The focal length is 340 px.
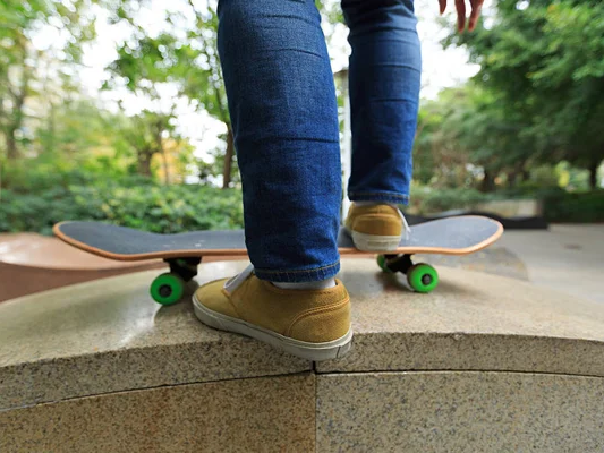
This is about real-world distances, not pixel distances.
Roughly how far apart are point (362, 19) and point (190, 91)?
410 centimetres

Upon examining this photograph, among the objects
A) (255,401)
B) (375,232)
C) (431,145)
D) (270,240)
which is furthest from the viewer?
(431,145)

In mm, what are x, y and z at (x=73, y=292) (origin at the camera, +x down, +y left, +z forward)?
(292, 1008, 1487)

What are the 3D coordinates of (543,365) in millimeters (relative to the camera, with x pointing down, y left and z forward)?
(371, -645, 903)

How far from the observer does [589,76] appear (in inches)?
225

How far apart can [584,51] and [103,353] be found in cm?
684

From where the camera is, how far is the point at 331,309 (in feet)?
2.39

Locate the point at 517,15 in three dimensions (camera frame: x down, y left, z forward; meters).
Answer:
(-3.84, -3.91, 6.15)

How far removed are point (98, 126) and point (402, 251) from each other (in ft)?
29.4

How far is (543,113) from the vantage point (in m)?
7.88

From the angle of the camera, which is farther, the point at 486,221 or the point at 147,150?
the point at 147,150

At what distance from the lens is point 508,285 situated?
5.17ft

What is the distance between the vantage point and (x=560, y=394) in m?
0.91

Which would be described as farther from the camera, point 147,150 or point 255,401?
point 147,150

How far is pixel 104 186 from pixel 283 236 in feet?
18.3

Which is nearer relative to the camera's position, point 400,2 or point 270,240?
point 270,240

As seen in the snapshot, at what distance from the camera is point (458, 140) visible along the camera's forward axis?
1381cm

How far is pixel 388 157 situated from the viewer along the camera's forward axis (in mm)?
1073

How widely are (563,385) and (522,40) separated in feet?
23.7

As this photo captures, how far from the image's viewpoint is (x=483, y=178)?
1717cm

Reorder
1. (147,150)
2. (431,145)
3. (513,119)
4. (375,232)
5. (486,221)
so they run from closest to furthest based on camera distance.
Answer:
(375,232), (486,221), (147,150), (513,119), (431,145)

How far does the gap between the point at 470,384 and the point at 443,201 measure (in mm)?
13348

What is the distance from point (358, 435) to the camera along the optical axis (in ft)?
2.89
